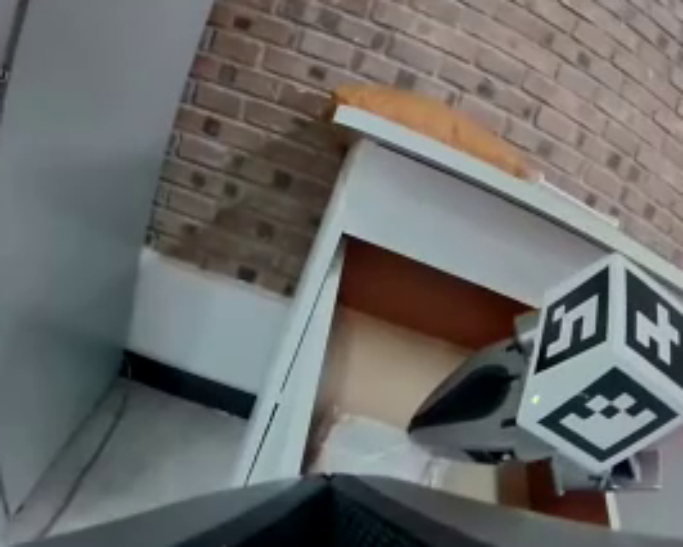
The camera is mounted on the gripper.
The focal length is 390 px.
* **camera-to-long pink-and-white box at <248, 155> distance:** Long pink-and-white box not found.
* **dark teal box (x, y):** Dark teal box not found.
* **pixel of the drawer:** <391, 340>
